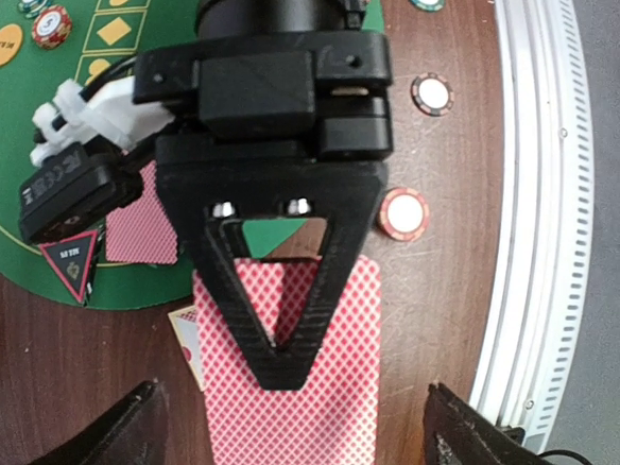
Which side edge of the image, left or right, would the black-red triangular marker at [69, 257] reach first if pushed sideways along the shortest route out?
Left.
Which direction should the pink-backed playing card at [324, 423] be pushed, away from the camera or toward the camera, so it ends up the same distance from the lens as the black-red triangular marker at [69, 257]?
Away from the camera.
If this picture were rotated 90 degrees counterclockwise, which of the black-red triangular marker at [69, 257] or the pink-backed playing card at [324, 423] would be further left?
The black-red triangular marker.
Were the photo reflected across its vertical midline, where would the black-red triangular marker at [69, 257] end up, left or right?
Right.
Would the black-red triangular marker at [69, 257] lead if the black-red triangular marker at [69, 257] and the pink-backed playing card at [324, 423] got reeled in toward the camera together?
No.
